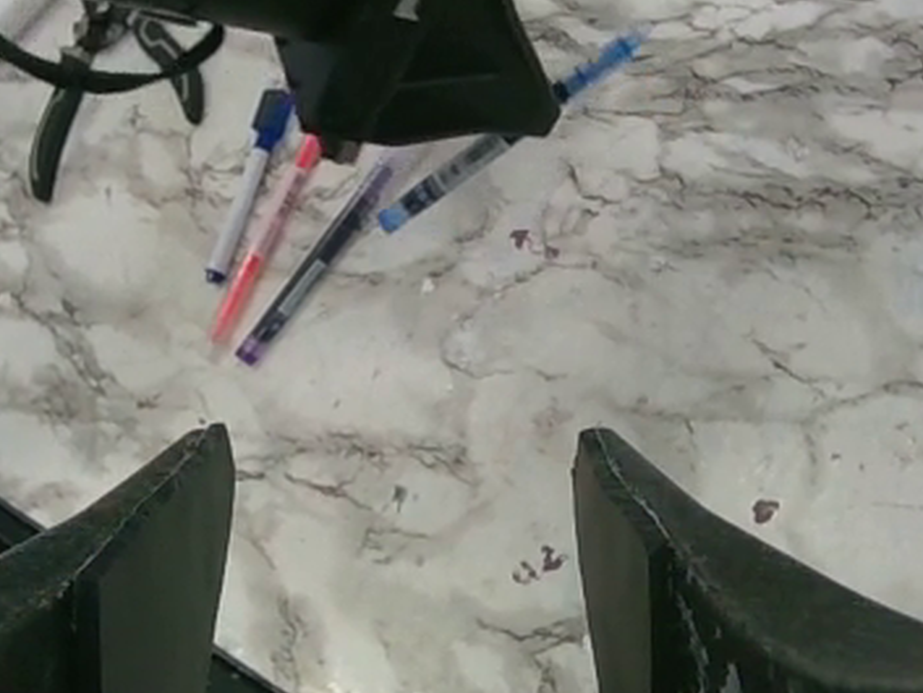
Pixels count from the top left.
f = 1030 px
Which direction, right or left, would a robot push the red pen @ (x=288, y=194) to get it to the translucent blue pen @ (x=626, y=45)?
right

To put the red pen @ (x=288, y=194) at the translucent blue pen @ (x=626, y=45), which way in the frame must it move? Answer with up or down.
up

